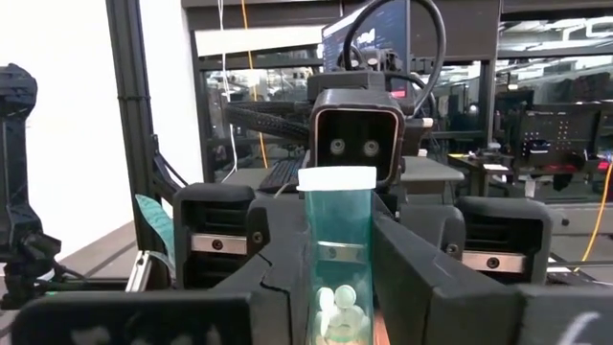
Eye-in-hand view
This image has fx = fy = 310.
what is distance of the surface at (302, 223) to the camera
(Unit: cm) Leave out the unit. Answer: 9.6
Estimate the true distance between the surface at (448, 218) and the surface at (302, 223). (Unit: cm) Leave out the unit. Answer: 9.1
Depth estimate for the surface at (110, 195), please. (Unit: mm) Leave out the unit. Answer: 2567
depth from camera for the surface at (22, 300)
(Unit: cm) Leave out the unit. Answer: 53.4
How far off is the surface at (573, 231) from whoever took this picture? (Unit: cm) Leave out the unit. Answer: 276.8
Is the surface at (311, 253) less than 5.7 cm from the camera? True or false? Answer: false
